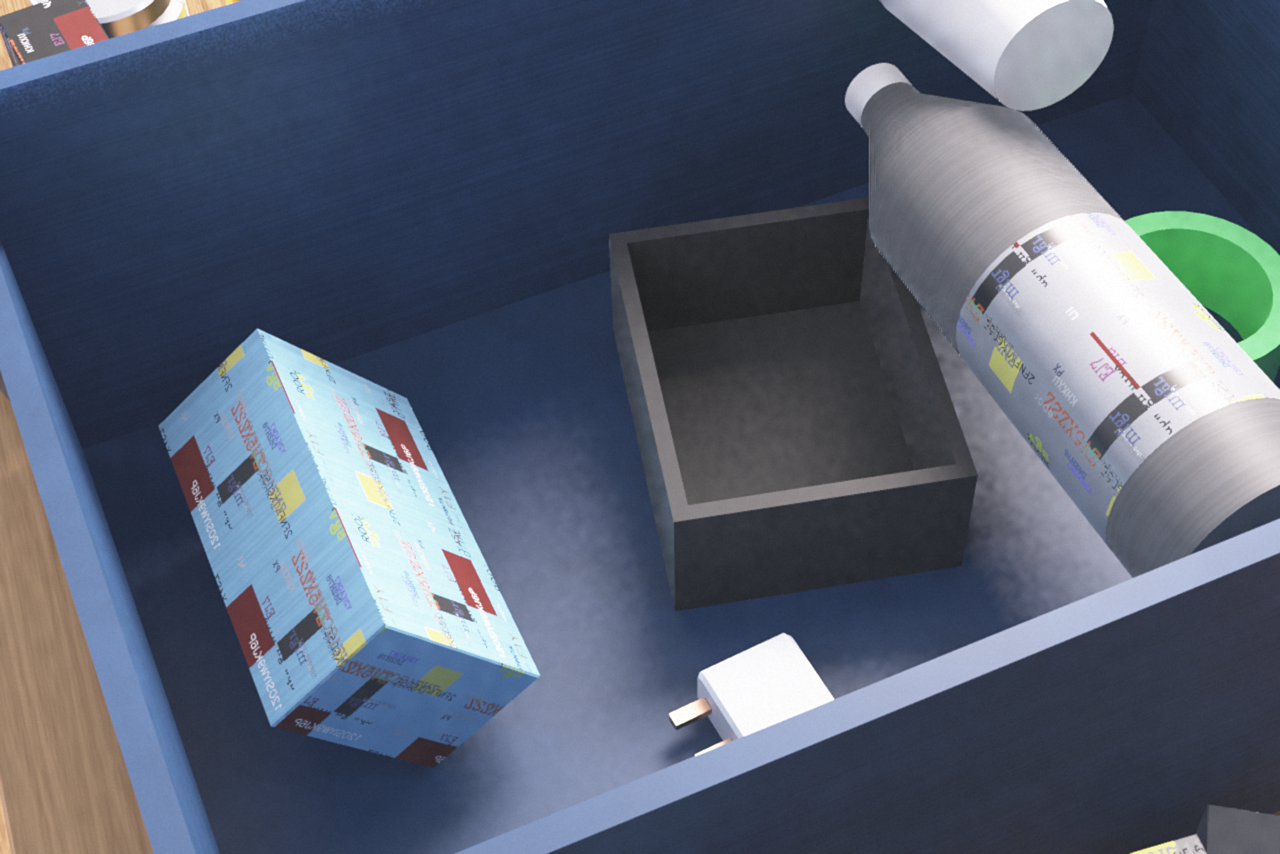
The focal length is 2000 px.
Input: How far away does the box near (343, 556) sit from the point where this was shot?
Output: 76.5 cm
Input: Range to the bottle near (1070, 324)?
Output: 77.9 cm
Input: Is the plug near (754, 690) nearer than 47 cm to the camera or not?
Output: Nope
